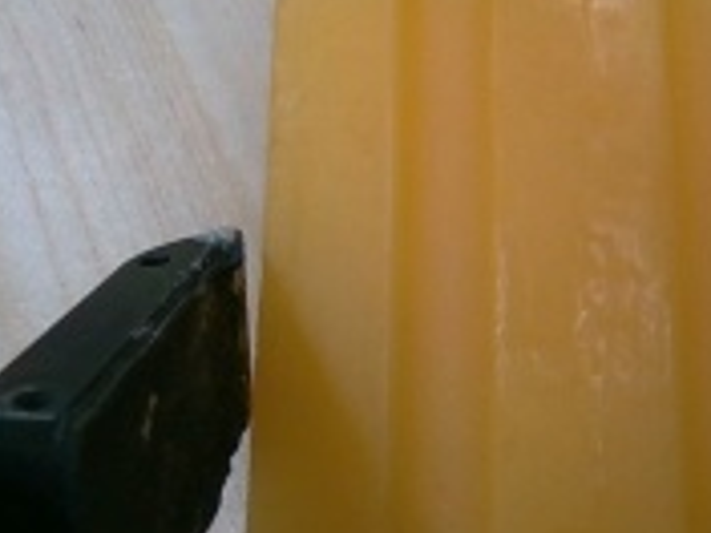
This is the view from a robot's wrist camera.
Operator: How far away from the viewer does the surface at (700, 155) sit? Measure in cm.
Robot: 9.6
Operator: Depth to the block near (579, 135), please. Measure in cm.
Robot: 9.7
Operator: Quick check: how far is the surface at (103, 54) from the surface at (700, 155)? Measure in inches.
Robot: 3.6
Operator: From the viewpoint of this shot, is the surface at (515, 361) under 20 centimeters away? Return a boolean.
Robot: true
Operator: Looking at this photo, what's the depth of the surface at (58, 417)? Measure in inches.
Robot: 2.5
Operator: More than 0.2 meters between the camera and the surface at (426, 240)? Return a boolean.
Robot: false
